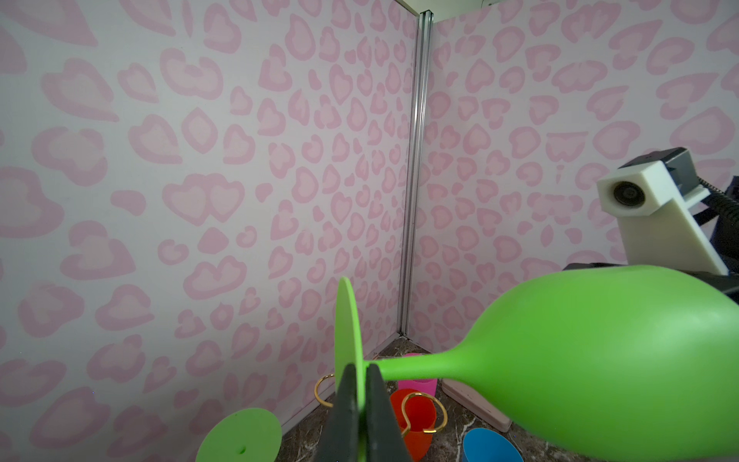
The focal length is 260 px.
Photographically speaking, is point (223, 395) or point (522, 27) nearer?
point (223, 395)

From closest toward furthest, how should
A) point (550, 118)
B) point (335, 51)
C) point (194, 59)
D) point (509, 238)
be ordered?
point (194, 59)
point (335, 51)
point (550, 118)
point (509, 238)

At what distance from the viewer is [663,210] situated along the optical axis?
18.3 cm

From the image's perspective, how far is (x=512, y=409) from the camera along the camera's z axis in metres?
0.11

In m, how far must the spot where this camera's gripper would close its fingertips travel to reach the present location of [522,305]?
0.08

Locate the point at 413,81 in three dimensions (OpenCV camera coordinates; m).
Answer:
(0.163, -0.422, 0.780)

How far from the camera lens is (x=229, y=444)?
25.2 cm

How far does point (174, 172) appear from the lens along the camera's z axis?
38.7 centimetres

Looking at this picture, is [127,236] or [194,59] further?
[194,59]

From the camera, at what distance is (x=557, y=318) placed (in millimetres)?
108

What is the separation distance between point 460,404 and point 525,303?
0.68m

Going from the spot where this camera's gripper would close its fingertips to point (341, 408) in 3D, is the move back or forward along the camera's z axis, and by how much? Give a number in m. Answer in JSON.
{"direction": "back", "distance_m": 0.023}

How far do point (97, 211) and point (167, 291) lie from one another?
0.14 m

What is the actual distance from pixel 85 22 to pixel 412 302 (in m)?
0.95

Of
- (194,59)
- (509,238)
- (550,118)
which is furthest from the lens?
(509,238)

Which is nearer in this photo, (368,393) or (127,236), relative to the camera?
(368,393)

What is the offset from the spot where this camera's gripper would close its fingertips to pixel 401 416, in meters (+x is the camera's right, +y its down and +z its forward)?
(0.080, 0.272, 0.387)

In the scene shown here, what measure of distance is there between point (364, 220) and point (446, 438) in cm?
51.8

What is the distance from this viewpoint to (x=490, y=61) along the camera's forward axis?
26.49 inches

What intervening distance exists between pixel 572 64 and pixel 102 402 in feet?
3.40

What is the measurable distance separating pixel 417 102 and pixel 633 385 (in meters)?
0.82

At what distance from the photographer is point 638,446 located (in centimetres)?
9.2

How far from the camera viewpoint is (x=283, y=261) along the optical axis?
1.804 feet

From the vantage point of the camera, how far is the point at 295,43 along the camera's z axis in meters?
0.50

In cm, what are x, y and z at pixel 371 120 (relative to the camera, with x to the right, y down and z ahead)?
(3.2, -27.4, 68.4)

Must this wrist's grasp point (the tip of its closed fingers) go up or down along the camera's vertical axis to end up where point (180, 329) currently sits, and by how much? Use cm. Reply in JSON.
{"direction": "down", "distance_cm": 9.9}

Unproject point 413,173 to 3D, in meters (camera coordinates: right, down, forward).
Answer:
(0.174, -0.172, 0.833)
